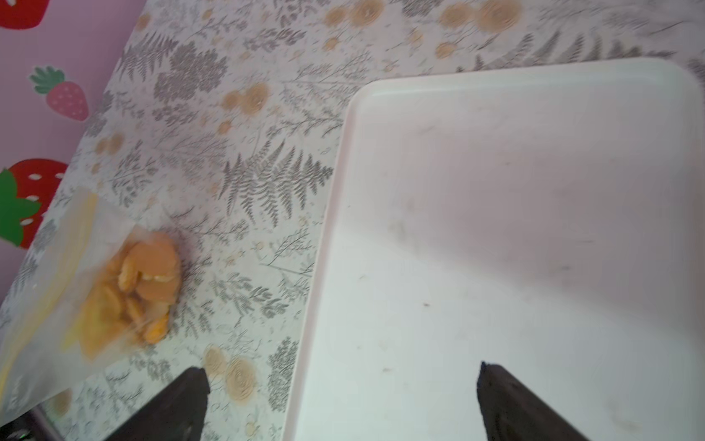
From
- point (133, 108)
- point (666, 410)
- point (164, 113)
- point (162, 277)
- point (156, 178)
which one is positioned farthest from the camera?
point (133, 108)

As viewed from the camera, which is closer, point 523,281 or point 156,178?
point 523,281

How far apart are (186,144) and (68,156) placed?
36.2 centimetres

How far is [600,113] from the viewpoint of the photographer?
0.772 feet

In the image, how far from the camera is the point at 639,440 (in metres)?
0.181

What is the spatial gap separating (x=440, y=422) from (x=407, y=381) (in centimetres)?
3.4

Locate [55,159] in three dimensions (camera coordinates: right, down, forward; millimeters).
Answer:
(-581, -110, 529)

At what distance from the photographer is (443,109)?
0.281 m

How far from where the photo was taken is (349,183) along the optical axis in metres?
0.295

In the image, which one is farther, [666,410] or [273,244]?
[273,244]

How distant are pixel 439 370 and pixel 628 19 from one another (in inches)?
12.45

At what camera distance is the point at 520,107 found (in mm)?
257

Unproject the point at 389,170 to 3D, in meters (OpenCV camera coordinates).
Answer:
(0.037, -0.046, 0.284)

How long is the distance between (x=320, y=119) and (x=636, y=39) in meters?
0.287

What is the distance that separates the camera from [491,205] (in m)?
0.244

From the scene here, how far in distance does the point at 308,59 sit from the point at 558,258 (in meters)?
0.336

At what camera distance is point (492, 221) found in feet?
0.791

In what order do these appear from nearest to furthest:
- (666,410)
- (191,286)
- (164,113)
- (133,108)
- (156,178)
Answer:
(666,410), (191,286), (156,178), (164,113), (133,108)

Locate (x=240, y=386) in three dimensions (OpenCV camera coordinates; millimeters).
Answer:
(-115, 157, 281)

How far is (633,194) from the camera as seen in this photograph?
215 millimetres

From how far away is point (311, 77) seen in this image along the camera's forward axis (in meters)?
0.351

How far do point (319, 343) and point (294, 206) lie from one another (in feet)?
0.448
